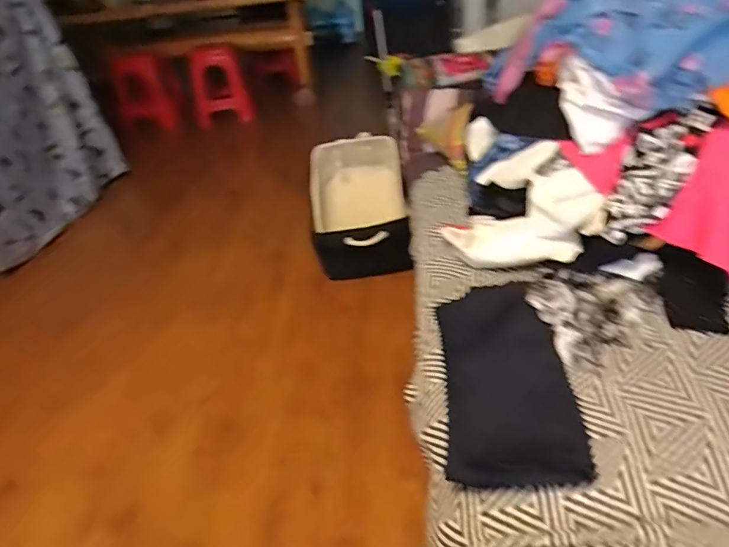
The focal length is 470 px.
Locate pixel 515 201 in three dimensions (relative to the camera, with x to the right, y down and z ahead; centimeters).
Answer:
(32.7, -15.6, 102.7)

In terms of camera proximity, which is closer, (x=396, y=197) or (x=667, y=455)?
(x=667, y=455)

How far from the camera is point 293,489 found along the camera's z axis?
1.089 m

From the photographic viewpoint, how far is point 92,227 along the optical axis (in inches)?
81.86

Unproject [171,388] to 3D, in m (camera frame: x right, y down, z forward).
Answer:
(-0.566, 0.335, 1.387)

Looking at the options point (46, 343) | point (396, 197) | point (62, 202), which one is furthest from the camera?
point (62, 202)

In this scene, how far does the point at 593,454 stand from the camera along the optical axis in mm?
666

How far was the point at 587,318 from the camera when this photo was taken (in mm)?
828

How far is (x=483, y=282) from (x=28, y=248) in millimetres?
1968

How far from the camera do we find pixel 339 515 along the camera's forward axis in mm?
1036

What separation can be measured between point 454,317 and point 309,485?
1.824ft

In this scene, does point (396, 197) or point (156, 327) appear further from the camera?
point (396, 197)

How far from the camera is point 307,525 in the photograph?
3.383 ft

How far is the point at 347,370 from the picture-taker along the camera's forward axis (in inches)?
52.84

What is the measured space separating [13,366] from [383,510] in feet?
3.896

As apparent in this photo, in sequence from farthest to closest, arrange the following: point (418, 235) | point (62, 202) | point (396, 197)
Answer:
point (62, 202) → point (396, 197) → point (418, 235)

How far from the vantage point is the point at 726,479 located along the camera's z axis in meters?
0.619

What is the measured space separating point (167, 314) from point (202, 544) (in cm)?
85.2

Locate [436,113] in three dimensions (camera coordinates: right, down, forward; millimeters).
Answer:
(221, -490, 1456)

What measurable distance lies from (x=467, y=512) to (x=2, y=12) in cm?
203.6

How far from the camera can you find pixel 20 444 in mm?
1296

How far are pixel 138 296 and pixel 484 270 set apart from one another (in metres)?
1.285

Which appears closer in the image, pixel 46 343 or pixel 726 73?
pixel 726 73
